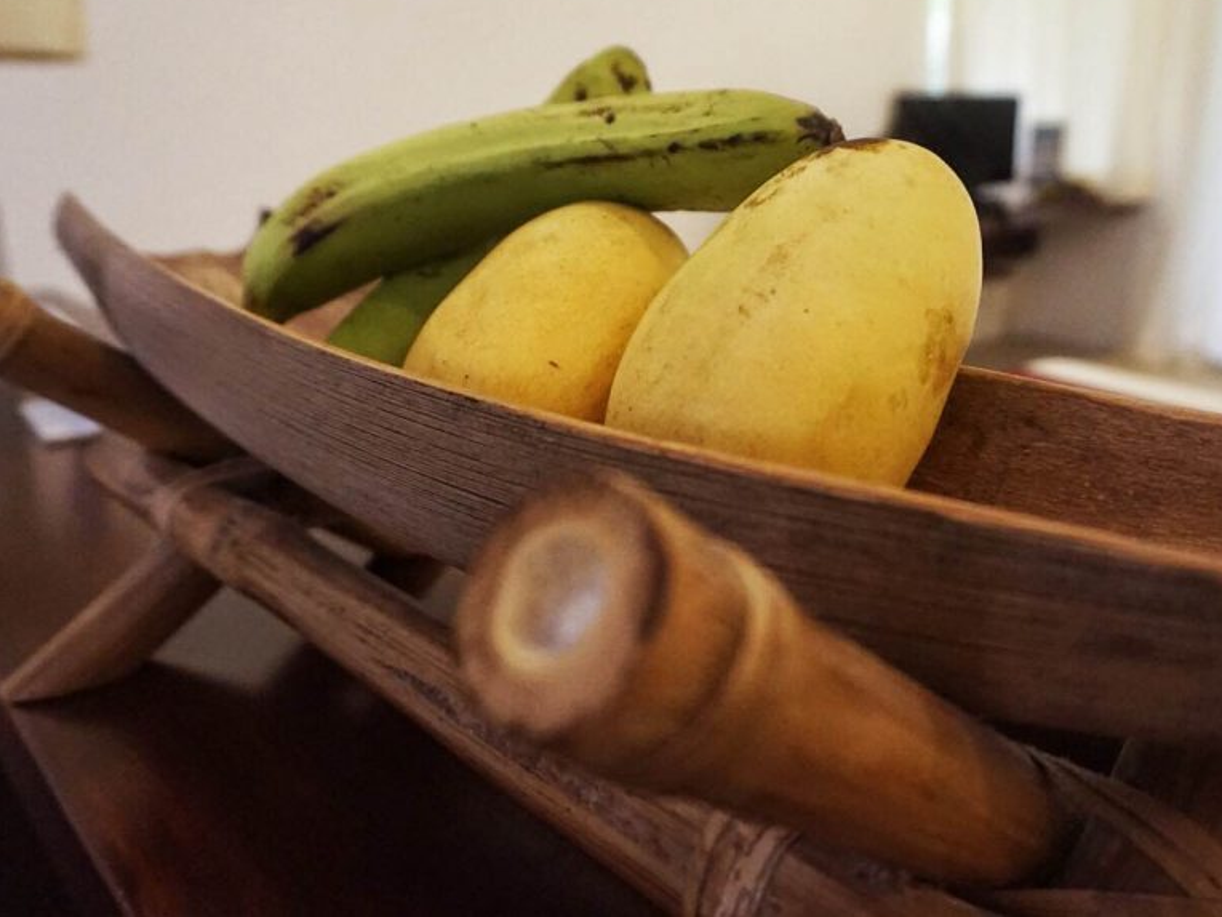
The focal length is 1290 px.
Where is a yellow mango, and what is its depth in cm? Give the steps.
Position in the image: (816, 319)
Edges: (658, 437), (970, 202)
Size in the image = sqrt((970 - 658)^2 + (437 - 202)^2) = 391 px
Real size: about 9.6 cm
Depth = focal length * real size / size in the image = 1290 * 9.6 / 391 = 31.7 cm
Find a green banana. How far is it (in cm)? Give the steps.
Position in the image: (517, 183)
Edges: (247, 252), (818, 109)
Size in the image = sqrt((818 - 247)^2 + (252 - 109)^2) = 589 px
Real size: about 19.9 cm
Depth = focal length * real size / size in the image = 1290 * 19.9 / 589 = 43.6 cm
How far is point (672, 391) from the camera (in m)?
0.316
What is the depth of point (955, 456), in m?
0.363
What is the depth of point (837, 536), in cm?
24.4
